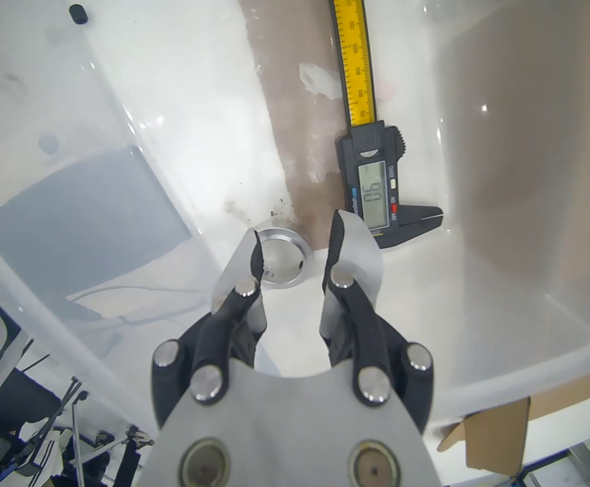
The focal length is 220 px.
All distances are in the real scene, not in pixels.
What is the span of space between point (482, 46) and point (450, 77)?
19mm

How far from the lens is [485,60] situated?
0.101 m

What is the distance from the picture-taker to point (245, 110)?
0.122 metres

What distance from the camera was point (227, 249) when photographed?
16.1cm

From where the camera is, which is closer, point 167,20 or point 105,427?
point 167,20

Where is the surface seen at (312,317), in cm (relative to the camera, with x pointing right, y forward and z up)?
(1.6, 18.8, -7.0)

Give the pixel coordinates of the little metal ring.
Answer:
[282,258]

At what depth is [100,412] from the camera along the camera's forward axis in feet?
4.996

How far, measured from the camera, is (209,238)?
0.157 m

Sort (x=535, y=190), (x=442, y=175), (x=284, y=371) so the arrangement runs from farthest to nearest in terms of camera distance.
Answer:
(x=284, y=371) > (x=442, y=175) > (x=535, y=190)

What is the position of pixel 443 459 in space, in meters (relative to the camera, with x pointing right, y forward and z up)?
(0.243, 0.322, -0.365)

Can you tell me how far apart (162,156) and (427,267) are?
0.657ft

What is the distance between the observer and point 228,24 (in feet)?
0.345

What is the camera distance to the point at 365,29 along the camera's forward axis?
9.9cm

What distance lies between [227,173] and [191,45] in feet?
0.225

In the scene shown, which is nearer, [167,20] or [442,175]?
[167,20]

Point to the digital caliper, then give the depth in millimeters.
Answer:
(374, 185), 124 millimeters

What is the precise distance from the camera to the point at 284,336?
0.199 m

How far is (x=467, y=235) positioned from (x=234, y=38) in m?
0.188

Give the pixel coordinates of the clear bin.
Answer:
[506,286]
